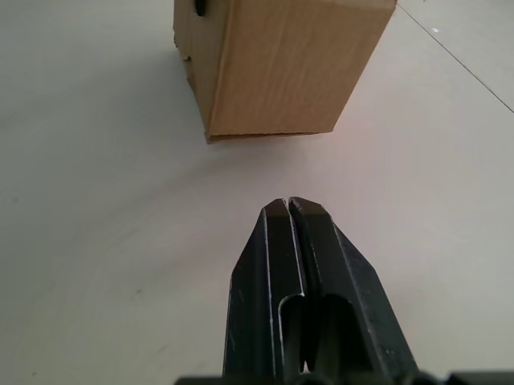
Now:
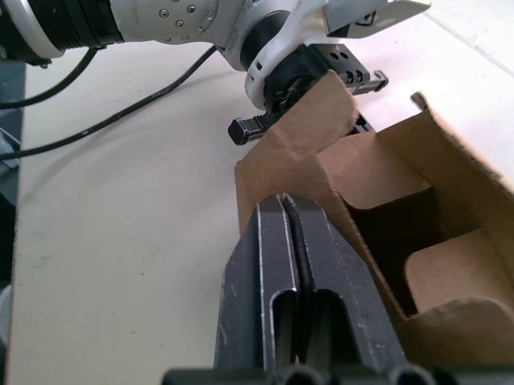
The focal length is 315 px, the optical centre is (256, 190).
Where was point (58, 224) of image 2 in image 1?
out of view
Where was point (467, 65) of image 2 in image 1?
out of view
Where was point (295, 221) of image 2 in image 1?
on the gripper
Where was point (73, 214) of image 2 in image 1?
out of view
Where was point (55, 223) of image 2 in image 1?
out of view
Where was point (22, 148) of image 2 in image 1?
out of view
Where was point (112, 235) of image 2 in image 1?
out of view
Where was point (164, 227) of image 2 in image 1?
[4, 78]
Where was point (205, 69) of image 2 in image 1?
out of view
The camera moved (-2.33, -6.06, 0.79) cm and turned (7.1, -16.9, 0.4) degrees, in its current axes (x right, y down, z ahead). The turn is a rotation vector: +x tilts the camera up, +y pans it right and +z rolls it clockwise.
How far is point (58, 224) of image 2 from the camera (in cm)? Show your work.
Match in image 1: out of view, so can't triangulate
Depth by eye ~ 20.9 cm
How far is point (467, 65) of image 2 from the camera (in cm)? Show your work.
Match in image 1: out of view, so can't triangulate
Depth by eye ~ 26.2 cm
